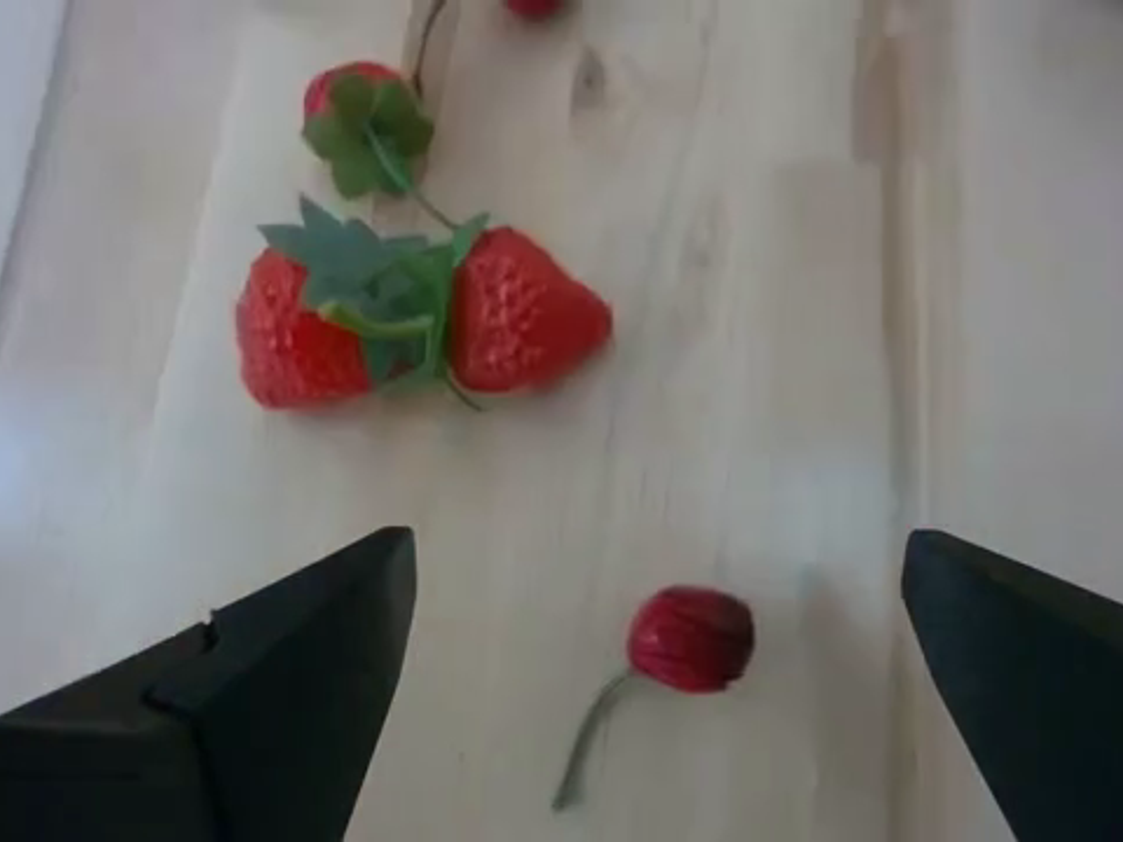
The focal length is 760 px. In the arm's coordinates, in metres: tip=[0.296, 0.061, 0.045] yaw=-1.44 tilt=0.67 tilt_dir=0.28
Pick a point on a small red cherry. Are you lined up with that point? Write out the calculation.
Small red cherry: pixel (691, 637)
Where the gripper would land, going straight down: (670, 585)
Gap right in the image ≈ 0.004 m
Gap up in the image ≈ -0.010 m
Image right, in the arm's axes = (cos(yaw), sin(yaw)) = (cos(-1.44), sin(-1.44)) = (0.130, -0.991)
Image up, in the arm's axes = (-sin(yaw), cos(yaw)) = (0.991, 0.130)
Move = gap right × image right + gap up × image up = 0.004 × (0.130, -0.991) + (-0.010) × (0.991, 0.130) = (-0.009, -0.005) m
Target = tip + move = (0.296, 0.061) + (-0.009, -0.005) = (0.287, 0.056) m
Length of the move = √((-0.009)² + (-0.005)²) = 0.010 m
Lined up (within 0.02 m)? 0.010 < 0.02, so yes
